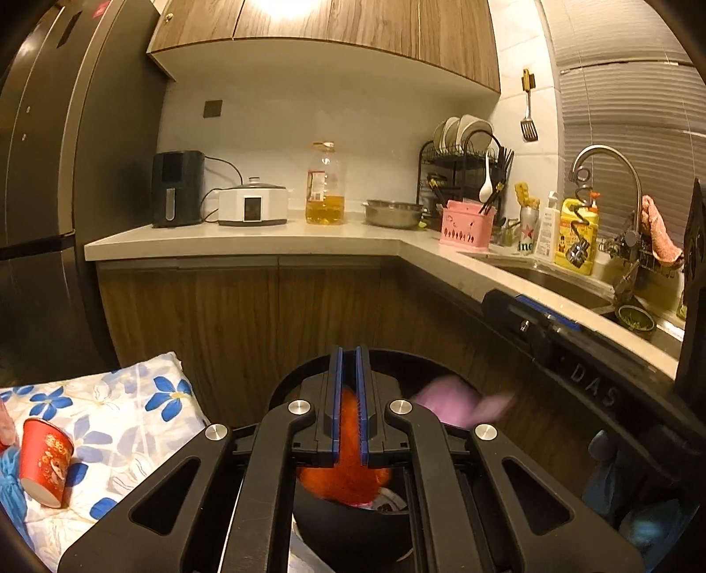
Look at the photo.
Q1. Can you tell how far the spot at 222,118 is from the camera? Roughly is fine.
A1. 0.97 m or so.

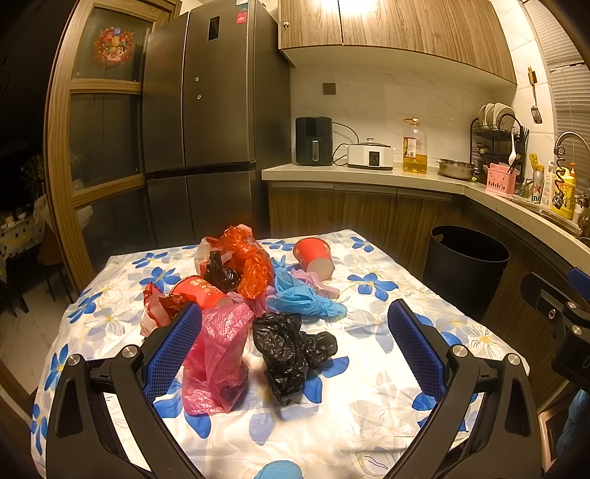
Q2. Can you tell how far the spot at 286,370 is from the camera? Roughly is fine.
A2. 0.20 m or so.

